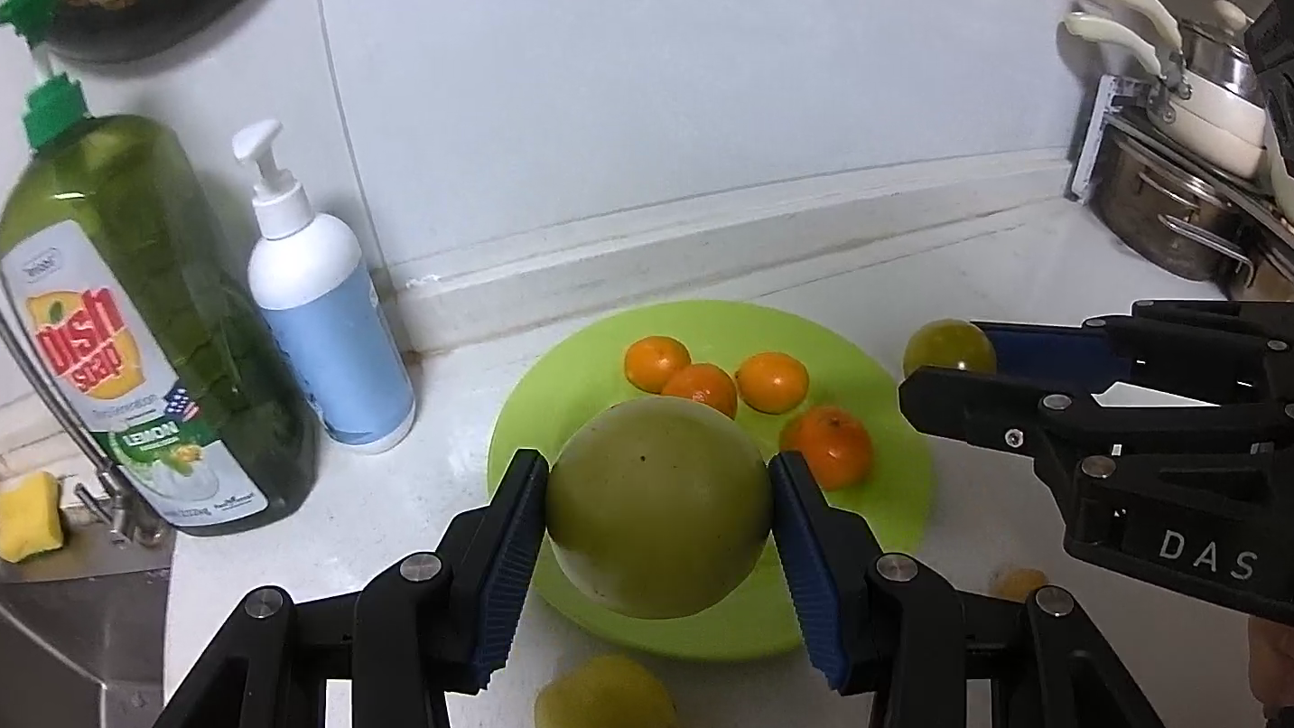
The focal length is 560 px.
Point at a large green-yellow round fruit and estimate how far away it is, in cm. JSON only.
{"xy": [660, 508], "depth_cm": 9.5}
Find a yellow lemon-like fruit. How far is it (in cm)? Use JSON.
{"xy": [606, 717], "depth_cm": 14.4}
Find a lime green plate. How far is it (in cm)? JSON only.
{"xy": [833, 370], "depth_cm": 30.6}
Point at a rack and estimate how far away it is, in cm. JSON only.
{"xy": [1097, 135], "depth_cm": 46.2}
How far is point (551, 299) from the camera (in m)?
0.362
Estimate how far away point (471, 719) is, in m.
0.174
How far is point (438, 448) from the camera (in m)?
0.288
